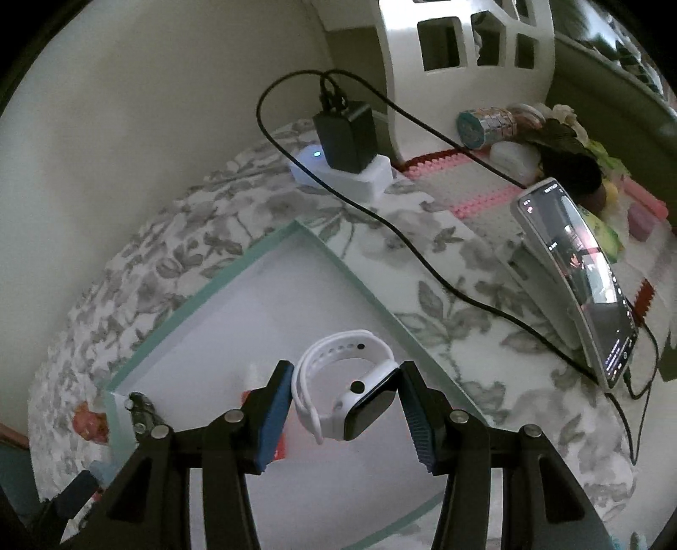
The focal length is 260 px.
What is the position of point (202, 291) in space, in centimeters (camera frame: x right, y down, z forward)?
(-12.7, -0.6, 21.0)

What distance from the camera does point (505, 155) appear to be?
24.8 cm

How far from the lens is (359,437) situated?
0.506ft

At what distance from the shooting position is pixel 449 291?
189 millimetres

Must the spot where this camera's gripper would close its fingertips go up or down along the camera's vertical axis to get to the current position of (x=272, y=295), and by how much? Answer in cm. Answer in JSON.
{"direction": "up", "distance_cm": 3.9}

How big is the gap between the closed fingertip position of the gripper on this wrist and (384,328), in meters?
0.063

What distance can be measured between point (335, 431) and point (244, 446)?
0.047 metres

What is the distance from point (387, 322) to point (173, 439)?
15.0cm

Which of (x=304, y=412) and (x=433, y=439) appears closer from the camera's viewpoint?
(x=433, y=439)

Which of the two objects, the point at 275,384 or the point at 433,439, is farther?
the point at 275,384

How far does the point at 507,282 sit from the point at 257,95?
0.507m

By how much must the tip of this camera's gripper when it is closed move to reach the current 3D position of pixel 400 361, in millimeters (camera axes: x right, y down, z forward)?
(38, 6, 42)

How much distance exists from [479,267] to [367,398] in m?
0.152

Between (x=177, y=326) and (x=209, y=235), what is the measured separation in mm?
130

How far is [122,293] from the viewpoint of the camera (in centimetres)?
29.8

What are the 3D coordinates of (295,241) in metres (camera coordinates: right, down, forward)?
(-0.043, -0.052, 0.231)

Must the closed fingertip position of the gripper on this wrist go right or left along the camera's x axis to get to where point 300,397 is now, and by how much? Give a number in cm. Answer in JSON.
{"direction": "left", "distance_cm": 2.0}

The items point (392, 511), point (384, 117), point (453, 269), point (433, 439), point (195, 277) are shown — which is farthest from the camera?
point (384, 117)

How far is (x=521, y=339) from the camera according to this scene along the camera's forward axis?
0.158 m

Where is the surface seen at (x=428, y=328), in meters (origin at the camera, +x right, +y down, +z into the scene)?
(0.062, 0.021, 0.180)

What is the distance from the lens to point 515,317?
0.164 metres

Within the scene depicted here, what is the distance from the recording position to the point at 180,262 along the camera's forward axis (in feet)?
0.920

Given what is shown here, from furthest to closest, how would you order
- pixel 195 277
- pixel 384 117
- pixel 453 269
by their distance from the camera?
pixel 384 117, pixel 195 277, pixel 453 269

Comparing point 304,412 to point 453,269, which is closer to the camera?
point 304,412

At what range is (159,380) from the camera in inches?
8.21

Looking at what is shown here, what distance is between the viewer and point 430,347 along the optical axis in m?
0.173

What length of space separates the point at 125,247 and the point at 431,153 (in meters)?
0.546
